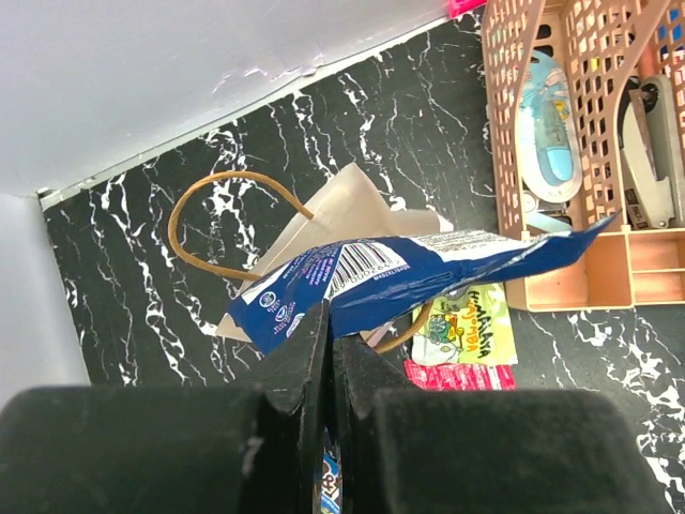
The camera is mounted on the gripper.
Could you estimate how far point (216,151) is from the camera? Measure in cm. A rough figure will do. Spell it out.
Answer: fifty-two centimetres
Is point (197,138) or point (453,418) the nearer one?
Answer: point (453,418)
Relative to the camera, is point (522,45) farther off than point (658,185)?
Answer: no
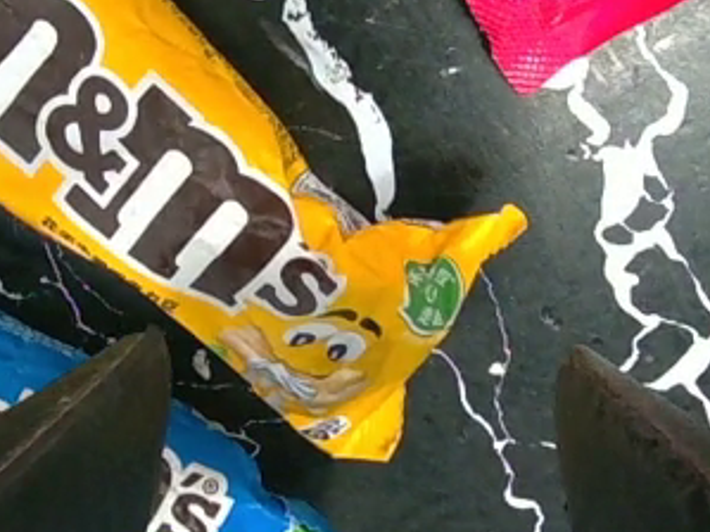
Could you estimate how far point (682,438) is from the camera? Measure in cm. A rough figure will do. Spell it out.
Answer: ten centimetres
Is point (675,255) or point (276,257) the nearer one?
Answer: point (276,257)
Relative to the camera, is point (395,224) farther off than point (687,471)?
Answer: yes
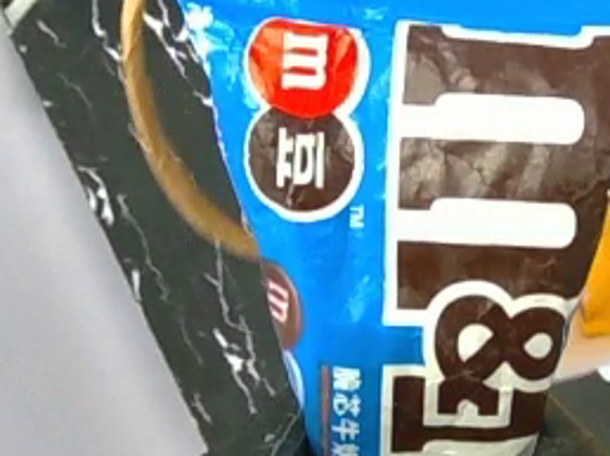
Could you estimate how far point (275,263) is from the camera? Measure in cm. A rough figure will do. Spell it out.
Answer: ten centimetres
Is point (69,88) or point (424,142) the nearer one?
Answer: point (424,142)
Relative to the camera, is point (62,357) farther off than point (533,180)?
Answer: yes
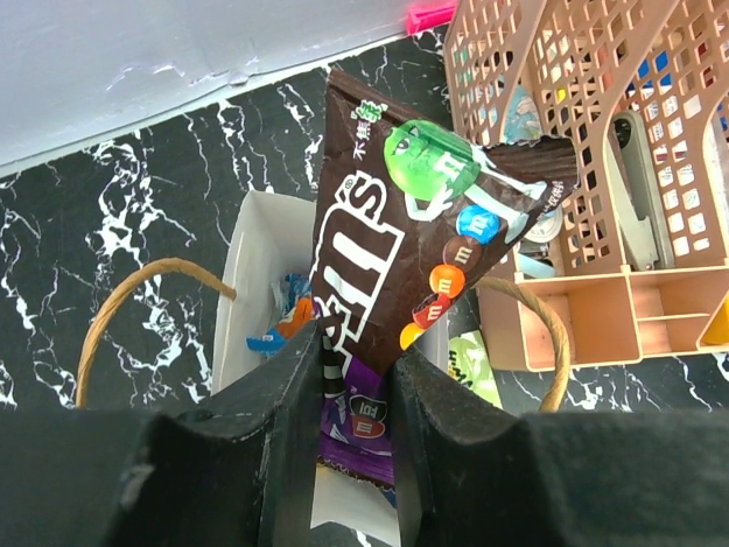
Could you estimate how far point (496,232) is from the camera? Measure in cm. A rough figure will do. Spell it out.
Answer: ten centimetres
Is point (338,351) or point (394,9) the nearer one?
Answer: point (338,351)
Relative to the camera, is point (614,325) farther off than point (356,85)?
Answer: yes
